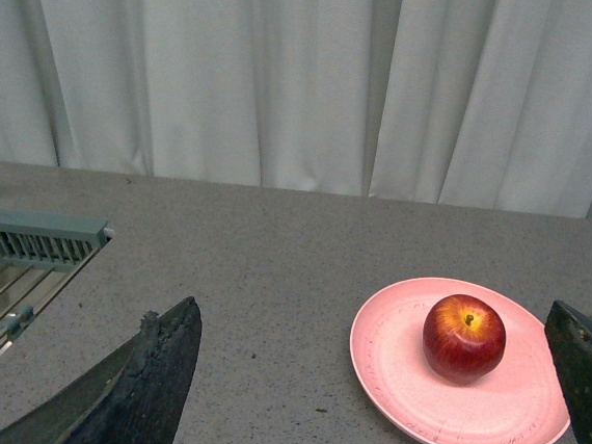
Prompt: If the plate near 504,417 were picked up and set down at the grey-green slatted rack near 45,246, which way would it have moved across the image: left or right?
Response: left

Prompt: which direction in depth does the grey-green slatted rack near 45,246 travel to get to the apple: farther from the camera or closer to it?
Response: closer

Prompt: Left or right: which way does the grey-green slatted rack near 45,246 travel to reach the apple in this shot?
Response: right

